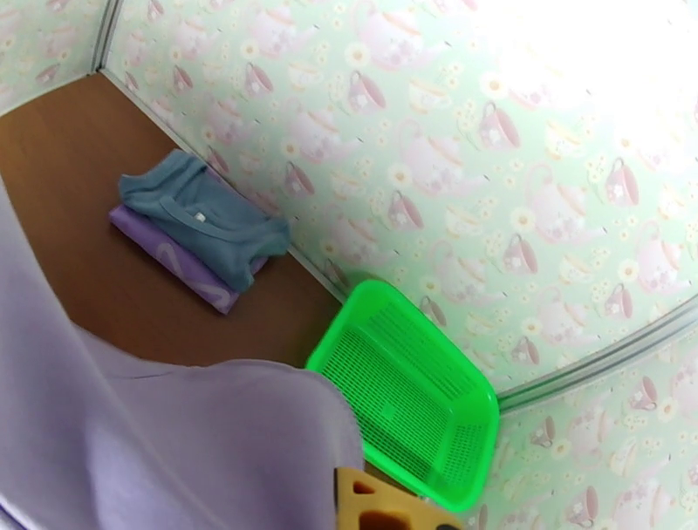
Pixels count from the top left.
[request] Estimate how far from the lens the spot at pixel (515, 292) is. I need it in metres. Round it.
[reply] 0.54
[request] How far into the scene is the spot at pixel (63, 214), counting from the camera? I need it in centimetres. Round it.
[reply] 42
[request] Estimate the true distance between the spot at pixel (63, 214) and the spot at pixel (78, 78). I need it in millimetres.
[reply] 377
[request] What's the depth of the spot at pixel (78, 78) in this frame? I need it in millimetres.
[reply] 508
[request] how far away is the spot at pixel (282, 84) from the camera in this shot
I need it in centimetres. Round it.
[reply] 51
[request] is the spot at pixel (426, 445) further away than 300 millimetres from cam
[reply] Yep
